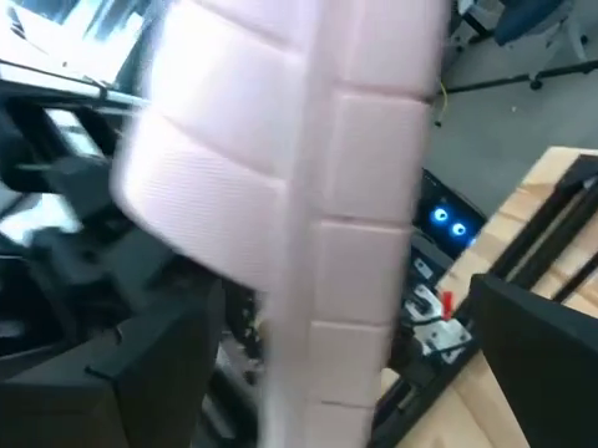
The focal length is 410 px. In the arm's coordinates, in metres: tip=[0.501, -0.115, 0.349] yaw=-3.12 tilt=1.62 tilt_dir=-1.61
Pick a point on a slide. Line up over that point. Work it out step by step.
Slide: at (297, 187)
Where the gripper would land: below the image
Gap right in the image ~ 0.016 m
Gap up in the image ~ -0.022 m (as if seen from straight overhead; perspective puts the point's pixel above the landing spot)
Image right, in the arm's axes = (cos(yaw), sin(yaw)) = (cos(-3.12), sin(-3.12)) = (-1.000, -0.022)
Image up, in the arm's axes = (-sin(yaw), cos(yaw)) = (0.022, -1.000)
Move = gap right * image right + gap up * image up = 0.016 * (-1.000, -0.022) + (-0.022) * (0.022, -1.000) = (-0.016, 0.022) m
Target = tip + move = (0.501, -0.115) + (-0.016, 0.022) = (0.485, -0.093) m
Distance to move = sqrt((-0.016)**2 + 0.022**2) = 0.027 m
Already lined up (within 0.02 m)? 0.027 >= 0.02, so no
